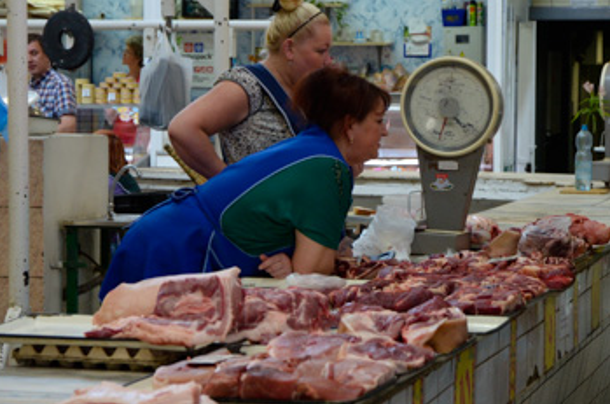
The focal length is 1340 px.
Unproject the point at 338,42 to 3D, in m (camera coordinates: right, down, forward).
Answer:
(0.32, -1.52, 12.80)

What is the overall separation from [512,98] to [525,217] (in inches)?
260

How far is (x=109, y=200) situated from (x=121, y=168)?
92cm

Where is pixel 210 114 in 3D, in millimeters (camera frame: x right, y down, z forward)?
(-323, -299, 4595)

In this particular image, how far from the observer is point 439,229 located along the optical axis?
5500 millimetres

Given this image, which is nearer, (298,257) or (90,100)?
(298,257)

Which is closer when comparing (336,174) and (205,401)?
(205,401)

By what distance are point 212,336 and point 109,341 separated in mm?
229

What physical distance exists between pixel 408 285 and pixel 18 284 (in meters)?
2.41

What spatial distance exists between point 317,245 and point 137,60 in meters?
8.37

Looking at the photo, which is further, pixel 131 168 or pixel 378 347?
pixel 131 168

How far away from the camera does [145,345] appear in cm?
281

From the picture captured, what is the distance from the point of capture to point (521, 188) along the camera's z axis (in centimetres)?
961

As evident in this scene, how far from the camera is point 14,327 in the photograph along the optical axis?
3.00 metres

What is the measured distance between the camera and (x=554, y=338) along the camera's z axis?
4402mm

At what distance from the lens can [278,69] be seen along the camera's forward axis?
185 inches

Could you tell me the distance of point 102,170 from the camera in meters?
6.99

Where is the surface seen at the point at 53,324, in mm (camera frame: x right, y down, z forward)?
(-576, 280, 3082)

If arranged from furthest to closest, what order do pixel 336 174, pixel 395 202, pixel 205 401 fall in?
pixel 395 202, pixel 336 174, pixel 205 401

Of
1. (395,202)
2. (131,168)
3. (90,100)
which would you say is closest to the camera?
(395,202)

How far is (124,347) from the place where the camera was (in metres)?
2.82

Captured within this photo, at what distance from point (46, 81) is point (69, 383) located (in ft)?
19.1

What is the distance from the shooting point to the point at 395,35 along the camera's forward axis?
1282 cm
